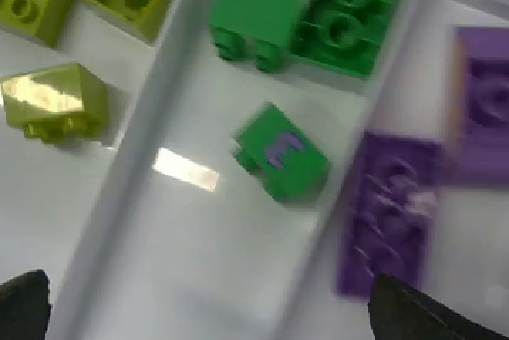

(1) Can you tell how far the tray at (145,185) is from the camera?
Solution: Along the camera's viewing axis, the tray at (145,185) is 23.9 cm out.
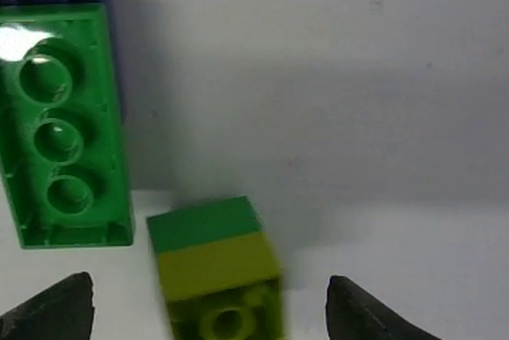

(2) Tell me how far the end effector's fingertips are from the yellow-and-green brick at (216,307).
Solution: The distance separating the yellow-and-green brick at (216,307) from the fingertips is 2.4 cm.
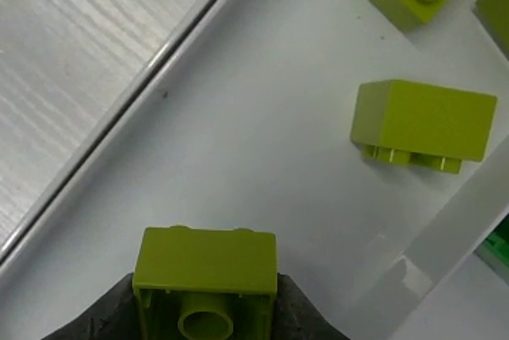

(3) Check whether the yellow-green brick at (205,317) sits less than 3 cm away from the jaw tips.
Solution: yes
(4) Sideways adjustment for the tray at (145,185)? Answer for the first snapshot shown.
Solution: The left-right offset of the tray at (145,185) with respect to the end effector is 3.0 cm left.
